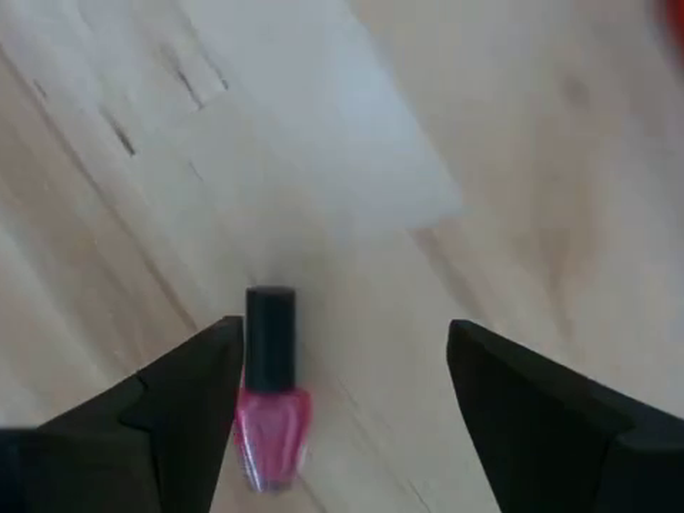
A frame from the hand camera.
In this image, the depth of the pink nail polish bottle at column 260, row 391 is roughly 135 mm.
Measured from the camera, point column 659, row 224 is 153 mm away.
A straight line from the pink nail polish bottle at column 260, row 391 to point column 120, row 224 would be 68 mm long.
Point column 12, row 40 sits 134 mm from the camera.
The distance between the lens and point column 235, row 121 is 141 mm.
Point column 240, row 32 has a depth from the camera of 139 mm.
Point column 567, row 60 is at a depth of 146 mm.
